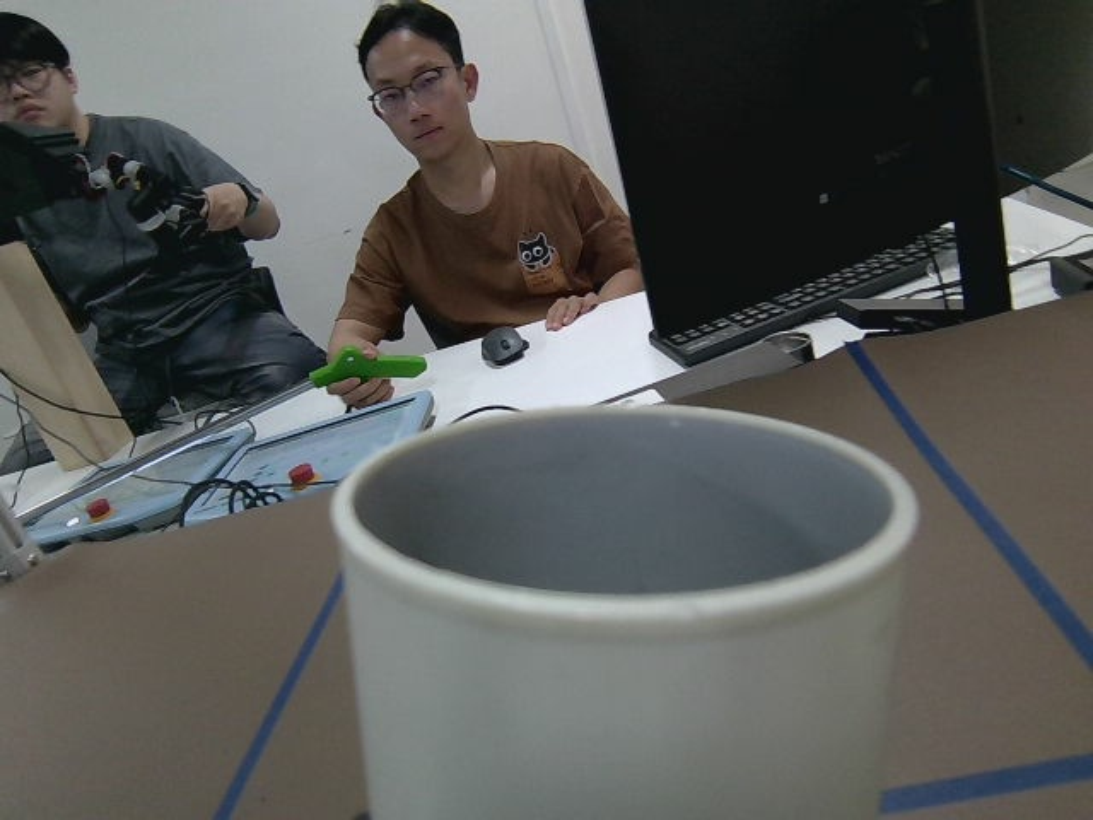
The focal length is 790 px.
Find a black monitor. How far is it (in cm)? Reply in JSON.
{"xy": [798, 137], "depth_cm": 71.2}
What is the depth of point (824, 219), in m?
0.75
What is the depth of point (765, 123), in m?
0.70
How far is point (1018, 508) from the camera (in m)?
0.38
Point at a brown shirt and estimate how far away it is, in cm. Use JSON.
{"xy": [552, 234], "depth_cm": 129.7}
